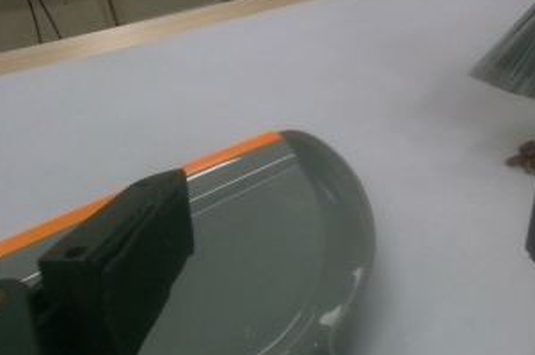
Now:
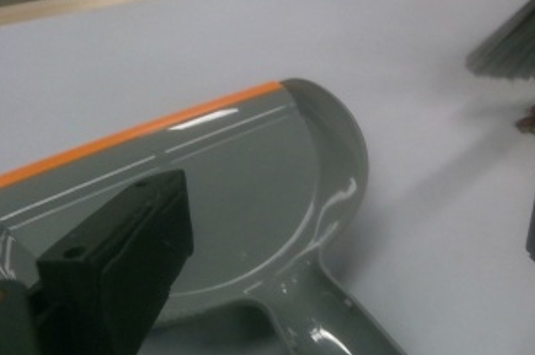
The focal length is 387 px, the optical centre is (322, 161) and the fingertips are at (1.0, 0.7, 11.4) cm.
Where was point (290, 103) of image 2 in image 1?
[290, 155]
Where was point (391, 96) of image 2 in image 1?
[390, 144]
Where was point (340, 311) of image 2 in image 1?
out of view
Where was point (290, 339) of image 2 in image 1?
out of view
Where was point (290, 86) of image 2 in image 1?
[288, 137]
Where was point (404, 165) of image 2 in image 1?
[409, 220]
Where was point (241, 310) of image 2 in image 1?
out of view
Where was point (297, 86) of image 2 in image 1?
[295, 137]
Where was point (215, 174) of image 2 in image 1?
[219, 235]
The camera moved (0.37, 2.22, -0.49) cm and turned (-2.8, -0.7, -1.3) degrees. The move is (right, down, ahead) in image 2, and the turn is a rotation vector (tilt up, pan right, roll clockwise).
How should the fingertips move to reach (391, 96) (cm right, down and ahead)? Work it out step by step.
Same point in image 1: (390, 144)
Lens distortion: small
Corrected for the turn = (390, 144) rotated by (2.8, 0.7, 1.3) degrees = (396, 127)
Disparity in y = 127 − 96 = 31 px
Pixels from centre = 127 − 161 = -34 px
Depth = (focal length × move down − pixels from centre × move ahead) ÷ disparity = (387 × 2.22 − (-34) × (-0.49)) ÷ 31 = (859.14 − 16.66) ÷ 31 = 842.48 ÷ 31 = 27.2 cm
Right of the camera = (x − centre x) × depth ÷ focal length = (391 − 322) × 27.2 ÷ 387 = 4.8 cm
Down from the camera = (y − centre y) × depth ÷ focal length = (96 − 161) × 27.2 ÷ 387 = -4.6 cm
Offset = (right, down, depth) − fingertips = (4.8, -4.6, 27.2) − (1.0, 0.7, 11.4) = (3.8, -5.3, 15.8) cm
Would closing now pinch that exact spot? no
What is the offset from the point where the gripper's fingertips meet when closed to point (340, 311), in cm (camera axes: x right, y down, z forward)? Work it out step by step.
Same point in image 1: out of view, so can't triangulate
Depth by eye ≈ 16.0 cm
Right of the camera = (x − centre x) × depth ÷ focal length = (340 − 322) × 16.0 ÷ 387 = 0.7 cm
Down from the camera = (y − centre y) × depth ÷ focal length = (311 − 161) × 16.0 ÷ 387 = 6.2 cm
Offset = (right, down, depth) − fingertips = (0.7, 6.2, 16.0) − (1.0, 0.7, 11.4) = (-0.3, 5.5, 4.6) cm
Would closing now pinch that exact spot? no
